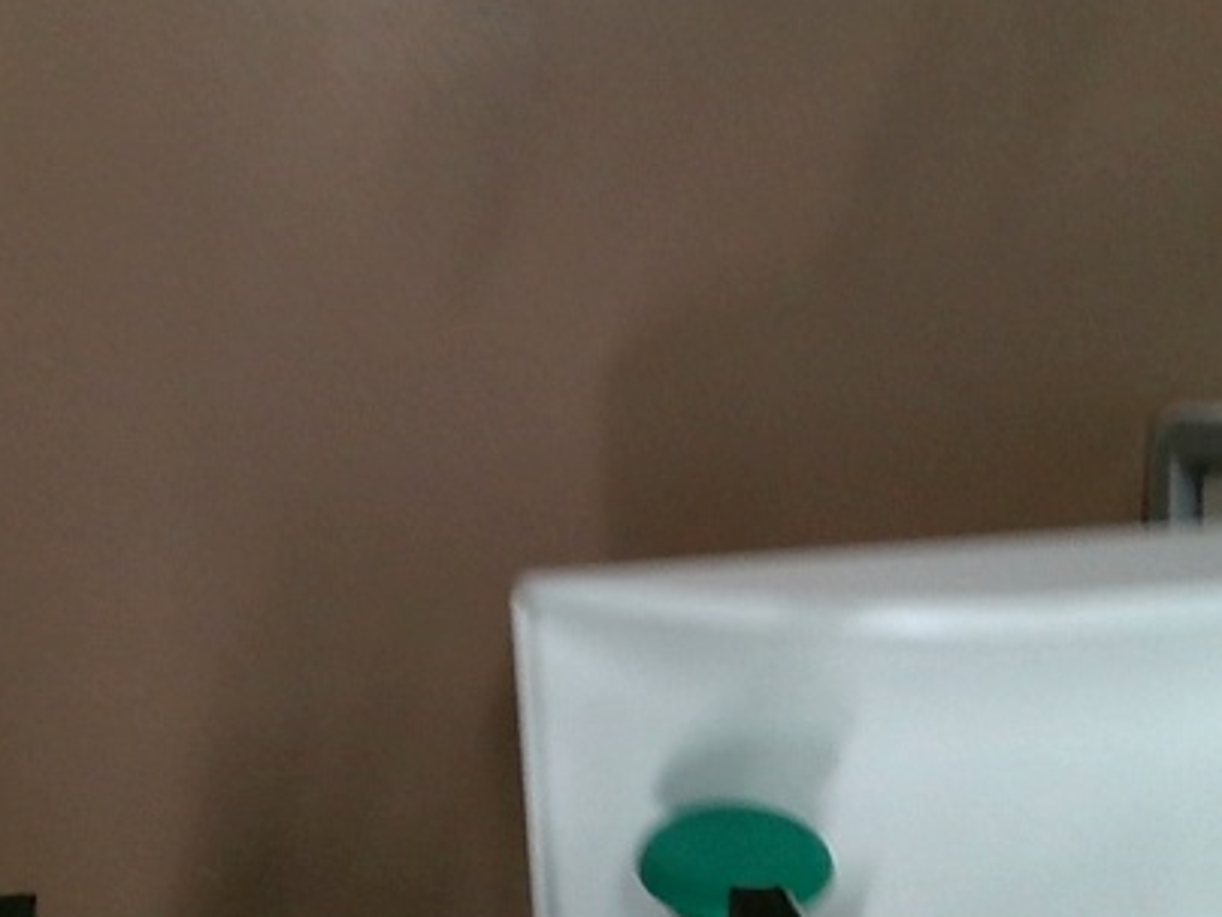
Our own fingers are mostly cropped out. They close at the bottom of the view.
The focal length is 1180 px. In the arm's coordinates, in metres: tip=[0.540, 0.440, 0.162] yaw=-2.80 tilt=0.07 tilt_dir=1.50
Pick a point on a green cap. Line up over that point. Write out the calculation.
Green cap: pixel (706, 854)
Where the gripper would land: (432, 591)
Error right in the picture ≈ 0.056 m
Error up in the picture ≈ -0.021 m
Picture right, in the arm's axes = (cos(yaw), sin(yaw)) = (cos(-2.80), sin(-2.80)) = (-0.942, -0.335)
Picture up, in the arm's axes = (-sin(yaw), cos(yaw)) = (0.335, -0.942)
Move = error right * picture right + error up * picture up = 0.056 * (-0.942, -0.335) + (-0.021) * (0.335, -0.942) = (-0.060, 0.001) m
Target = tip + move = (0.540, 0.440) + (-0.060, 0.001) = (0.480, 0.441) m
Length of the move = sqrt((-0.060)^2 + 0.001^2) = 0.060 m
Already lined up (within 0.02 m)? 0.060 >= 0.02, so no
